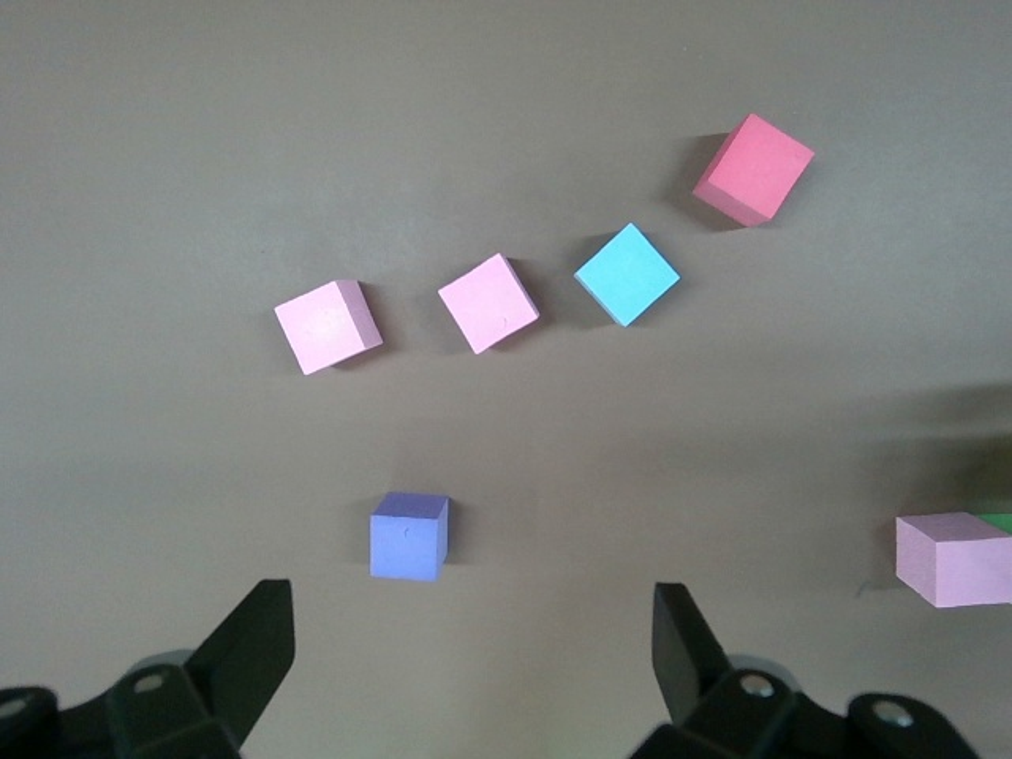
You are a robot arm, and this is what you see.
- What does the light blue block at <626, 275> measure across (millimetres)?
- ~61 mm.
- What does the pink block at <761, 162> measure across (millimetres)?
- ~62 mm.
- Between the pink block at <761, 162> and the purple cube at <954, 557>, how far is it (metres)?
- ~0.366 m.
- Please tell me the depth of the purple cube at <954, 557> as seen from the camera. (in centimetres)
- ~50.9 cm.
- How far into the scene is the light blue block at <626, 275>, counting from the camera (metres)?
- ~0.493 m.
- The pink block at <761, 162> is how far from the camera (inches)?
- ~18.7 in.
